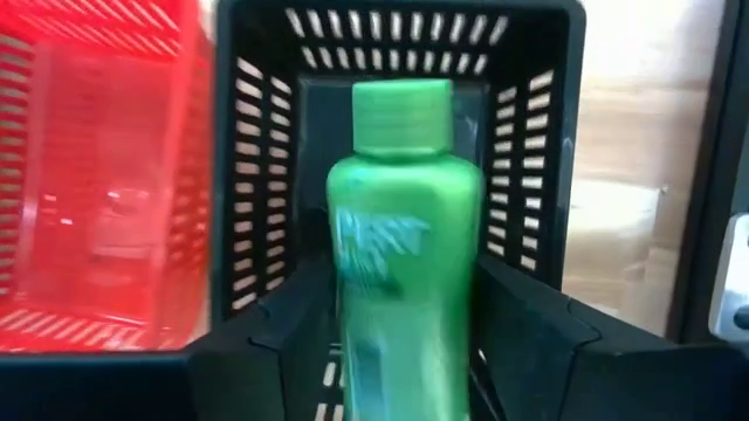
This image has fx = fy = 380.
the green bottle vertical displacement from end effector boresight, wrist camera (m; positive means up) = 0.03
